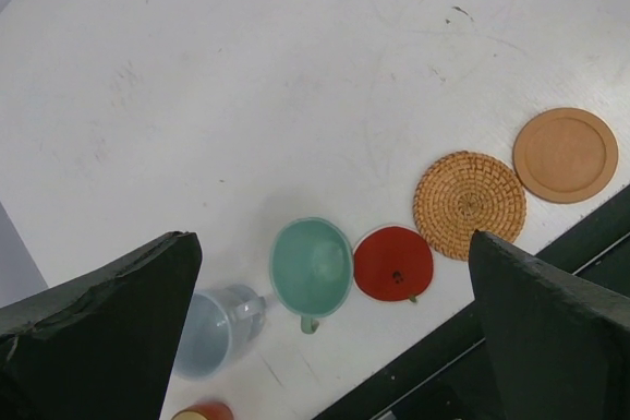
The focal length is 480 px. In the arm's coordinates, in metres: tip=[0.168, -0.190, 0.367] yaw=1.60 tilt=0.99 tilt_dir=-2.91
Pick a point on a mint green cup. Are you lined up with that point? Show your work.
Mint green cup: pixel (311, 270)
Going straight down, the gripper lands at: (438, 228)
Offset right in the image ≈ -0.135 m
Offset up in the image ≈ -0.045 m
Image right, in the arm's axes = (cos(yaw), sin(yaw)) = (cos(1.60), sin(1.60)) = (-0.029, 1.000)
Image up, in the arm's axes = (-sin(yaw), cos(yaw)) = (-1.000, -0.029)
Move = offset right × image right + offset up × image up = -0.135 × (-0.029, 1.000) + (-0.045) × (-1.000, -0.029) = (0.049, -0.134) m
Goal = tip + move = (0.168, -0.190) + (0.049, -0.134) = (0.217, -0.324) m
Length of the move = √(0.049² + (-0.134)²) = 0.143 m
Lined up (within 0.02 m)? 0.143 ≥ 0.02, so no
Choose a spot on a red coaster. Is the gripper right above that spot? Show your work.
Red coaster: pixel (395, 267)
Going straight down, the gripper lands at: (438, 228)
Offset right in the image ≈ -0.046 m
Offset up in the image ≈ -0.041 m
Image right, in the arm's axes = (cos(yaw), sin(yaw)) = (cos(1.60), sin(1.60)) = (-0.029, 1.000)
Image up, in the arm's axes = (-sin(yaw), cos(yaw)) = (-1.000, -0.029)
Move = offset right × image right + offset up × image up = -0.046 × (-0.029, 1.000) + (-0.041) × (-1.000, -0.029) = (0.042, -0.045) m
Goal = tip + move = (0.168, -0.190) + (0.042, -0.045) = (0.210, -0.235) m
Length of the move = √(0.042² + (-0.045)²) = 0.062 m
Lined up (within 0.02 m)? 0.062 ≥ 0.02, so no
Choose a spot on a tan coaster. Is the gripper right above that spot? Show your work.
Tan coaster: pixel (469, 200)
Going straight down, the gripper lands at: (438, 228)
Offset right in the image ≈ 0.030 m
Offset up in the image ≈ 0.027 m
Image right, in the arm's axes = (cos(yaw), sin(yaw)) = (cos(1.60), sin(1.60)) = (-0.029, 1.000)
Image up, in the arm's axes = (-sin(yaw), cos(yaw)) = (-1.000, -0.029)
Move = offset right × image right + offset up × image up = 0.030 × (-0.029, 1.000) + 0.027 × (-1.000, -0.029) = (-0.028, 0.029) m
Goal = tip + move = (0.168, -0.190) + (-0.028, 0.029) = (0.140, -0.161) m
Length of the move = √((-0.028)² + 0.029²) = 0.040 m
Lined up (within 0.02 m)? 0.040 ≥ 0.02, so no
